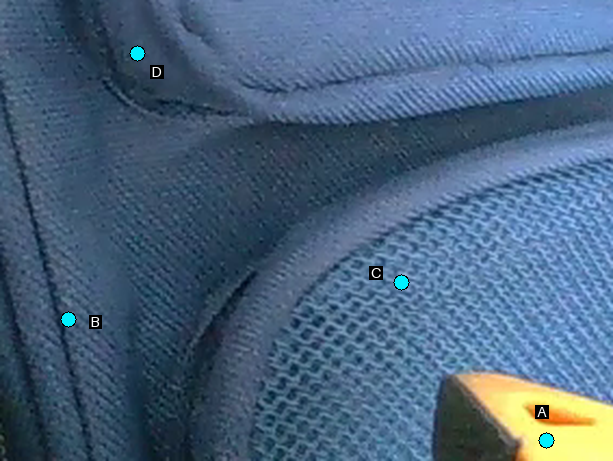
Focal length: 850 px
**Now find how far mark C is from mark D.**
4.4 cm

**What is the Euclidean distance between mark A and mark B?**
5.1 cm

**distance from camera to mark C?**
11.2 cm

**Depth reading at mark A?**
8.0 cm

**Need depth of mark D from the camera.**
9.8 cm

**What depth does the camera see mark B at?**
9.6 cm

